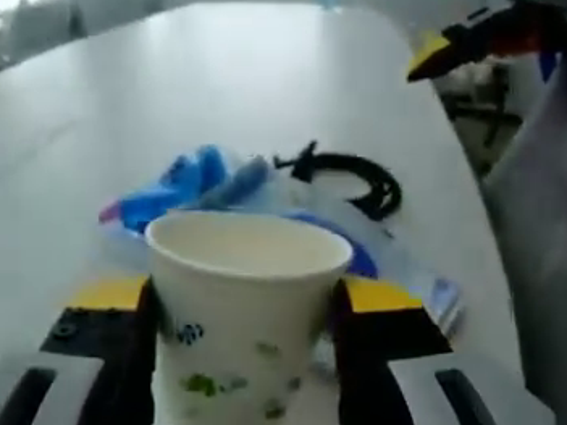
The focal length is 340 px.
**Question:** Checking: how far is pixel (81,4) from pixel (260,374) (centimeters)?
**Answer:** approx. 161.3 cm

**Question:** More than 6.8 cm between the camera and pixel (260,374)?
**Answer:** yep

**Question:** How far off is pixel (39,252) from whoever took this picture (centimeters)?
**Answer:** approx. 24.8 cm

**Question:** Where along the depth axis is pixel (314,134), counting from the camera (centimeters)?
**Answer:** approx. 43.0 cm

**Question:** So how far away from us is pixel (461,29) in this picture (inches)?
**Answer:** approx. 8.6 in

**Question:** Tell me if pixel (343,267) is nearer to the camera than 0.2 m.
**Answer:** yep

